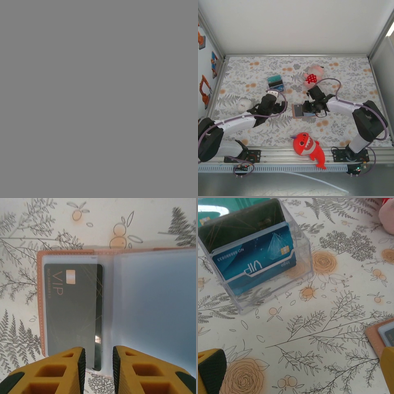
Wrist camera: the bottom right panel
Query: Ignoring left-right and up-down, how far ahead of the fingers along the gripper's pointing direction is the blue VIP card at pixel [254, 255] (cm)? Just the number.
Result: 10.5
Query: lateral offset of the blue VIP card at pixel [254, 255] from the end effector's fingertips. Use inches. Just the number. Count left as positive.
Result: 2.0
